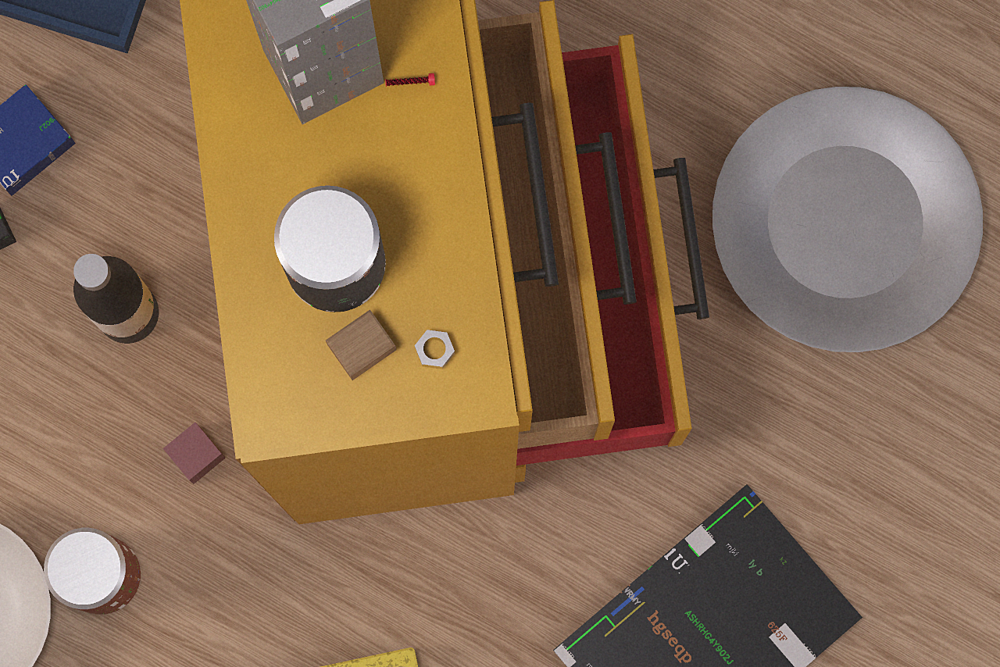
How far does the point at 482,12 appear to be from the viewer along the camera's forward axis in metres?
2.56

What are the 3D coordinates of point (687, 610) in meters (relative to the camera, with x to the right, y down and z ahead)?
(0.177, 0.260, 2.460)

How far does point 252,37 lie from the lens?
196.6 centimetres

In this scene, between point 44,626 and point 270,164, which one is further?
point 44,626

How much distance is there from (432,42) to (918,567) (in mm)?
807

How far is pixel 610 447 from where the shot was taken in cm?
230.0

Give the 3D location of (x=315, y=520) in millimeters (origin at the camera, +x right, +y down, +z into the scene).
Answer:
(-174, 176, 2463)

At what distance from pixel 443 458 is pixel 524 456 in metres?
0.21

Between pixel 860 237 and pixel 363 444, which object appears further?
pixel 860 237

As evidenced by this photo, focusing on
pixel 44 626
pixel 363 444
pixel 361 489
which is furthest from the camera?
pixel 44 626

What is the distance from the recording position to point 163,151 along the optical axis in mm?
2535

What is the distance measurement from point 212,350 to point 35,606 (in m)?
0.29

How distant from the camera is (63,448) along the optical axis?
249.1cm

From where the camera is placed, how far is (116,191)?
252.9cm

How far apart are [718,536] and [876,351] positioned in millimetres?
235

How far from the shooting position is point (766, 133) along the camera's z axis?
2.52 meters

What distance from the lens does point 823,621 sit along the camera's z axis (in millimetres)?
2458
